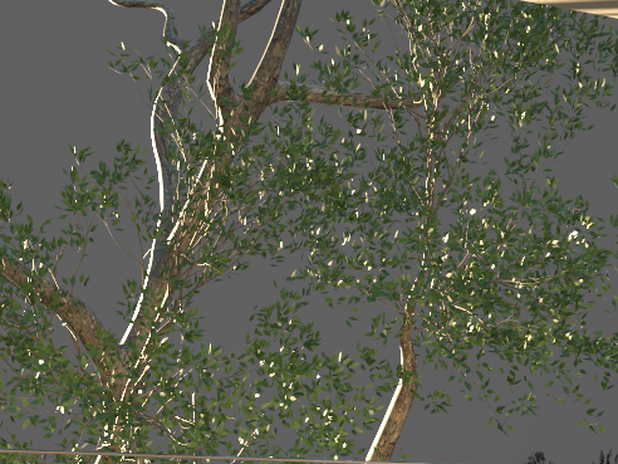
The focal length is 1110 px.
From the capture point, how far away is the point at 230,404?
688 cm

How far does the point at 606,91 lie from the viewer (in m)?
9.16

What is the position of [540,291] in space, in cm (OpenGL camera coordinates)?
(153, -39, -729)

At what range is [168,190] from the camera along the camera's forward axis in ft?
43.5

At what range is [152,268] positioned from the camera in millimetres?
12503

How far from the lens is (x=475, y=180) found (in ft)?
24.5

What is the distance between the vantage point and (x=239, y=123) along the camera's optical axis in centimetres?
1196

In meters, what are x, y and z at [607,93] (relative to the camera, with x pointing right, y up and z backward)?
(2.42, 1.12, -9.01)

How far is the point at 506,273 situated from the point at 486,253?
125 centimetres

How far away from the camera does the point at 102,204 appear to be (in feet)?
24.4

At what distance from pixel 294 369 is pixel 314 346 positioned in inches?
23.9

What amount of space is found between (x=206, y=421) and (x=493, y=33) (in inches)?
139

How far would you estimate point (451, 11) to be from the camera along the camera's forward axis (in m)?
7.35

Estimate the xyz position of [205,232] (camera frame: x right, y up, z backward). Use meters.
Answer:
(-0.74, 0.00, -7.95)

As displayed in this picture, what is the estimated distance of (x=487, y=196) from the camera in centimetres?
720
